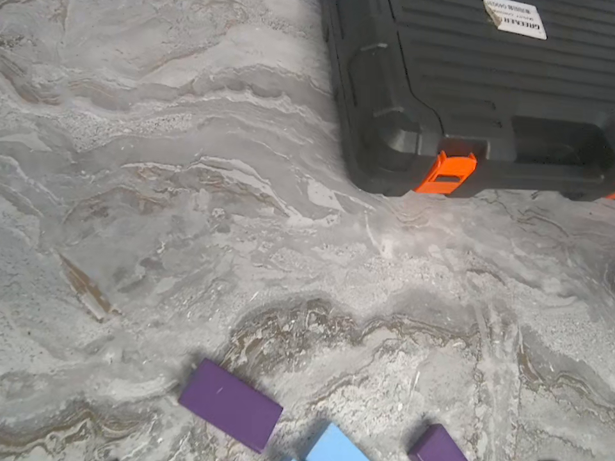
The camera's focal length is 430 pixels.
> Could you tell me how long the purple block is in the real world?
About 61 millimeters
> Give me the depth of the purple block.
About 268 millimeters
